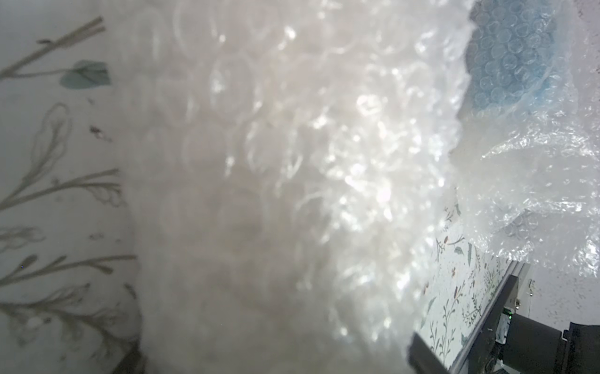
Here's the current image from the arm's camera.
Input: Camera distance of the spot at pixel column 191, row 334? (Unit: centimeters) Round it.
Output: 6 centimeters.
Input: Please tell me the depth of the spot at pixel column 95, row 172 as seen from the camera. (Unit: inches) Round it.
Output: 3 inches.
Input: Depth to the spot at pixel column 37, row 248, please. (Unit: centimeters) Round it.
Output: 7 centimeters.
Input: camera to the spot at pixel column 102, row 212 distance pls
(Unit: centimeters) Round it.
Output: 8 centimeters.
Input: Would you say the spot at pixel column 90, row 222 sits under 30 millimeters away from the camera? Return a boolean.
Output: False
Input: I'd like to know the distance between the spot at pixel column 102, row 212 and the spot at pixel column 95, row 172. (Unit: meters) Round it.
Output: 0.01 meters.
